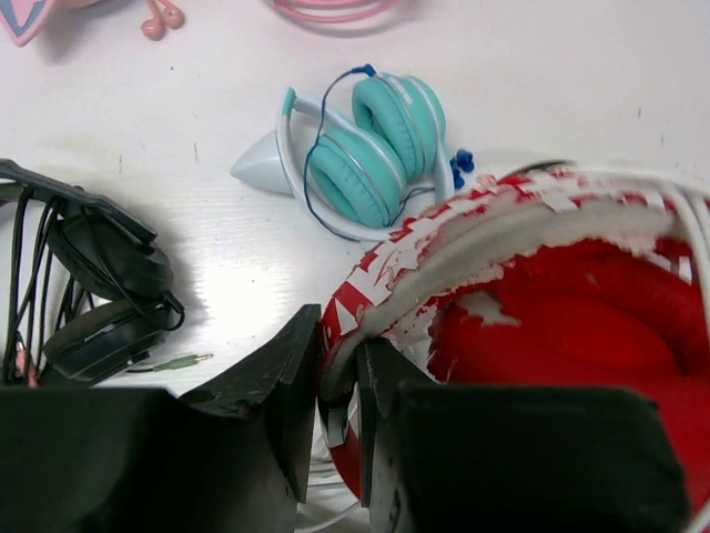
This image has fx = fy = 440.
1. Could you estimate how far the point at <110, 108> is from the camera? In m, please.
Roughly 0.376 m from the viewpoint.
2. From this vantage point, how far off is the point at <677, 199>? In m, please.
That's 0.107 m.
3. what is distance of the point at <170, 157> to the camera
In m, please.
Close to 0.380 m.
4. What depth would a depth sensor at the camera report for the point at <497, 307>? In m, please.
Around 0.120 m.
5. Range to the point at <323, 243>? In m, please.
About 0.393 m from the camera.
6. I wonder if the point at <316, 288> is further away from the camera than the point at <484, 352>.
yep
